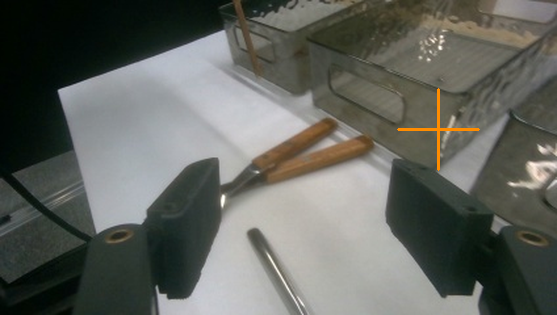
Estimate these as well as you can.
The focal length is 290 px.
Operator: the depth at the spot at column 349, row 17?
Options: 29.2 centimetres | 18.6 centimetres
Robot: 29.2 centimetres
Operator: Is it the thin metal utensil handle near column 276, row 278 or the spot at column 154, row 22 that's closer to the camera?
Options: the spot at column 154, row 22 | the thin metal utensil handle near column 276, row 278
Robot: the thin metal utensil handle near column 276, row 278
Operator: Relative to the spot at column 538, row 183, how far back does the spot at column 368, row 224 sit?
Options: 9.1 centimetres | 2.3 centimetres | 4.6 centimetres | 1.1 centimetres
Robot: 4.6 centimetres
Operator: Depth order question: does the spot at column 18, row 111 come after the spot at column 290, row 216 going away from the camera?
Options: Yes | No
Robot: Yes
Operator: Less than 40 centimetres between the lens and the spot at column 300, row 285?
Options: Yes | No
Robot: Yes
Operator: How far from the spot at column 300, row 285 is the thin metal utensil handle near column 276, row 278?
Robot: 1.6 centimetres
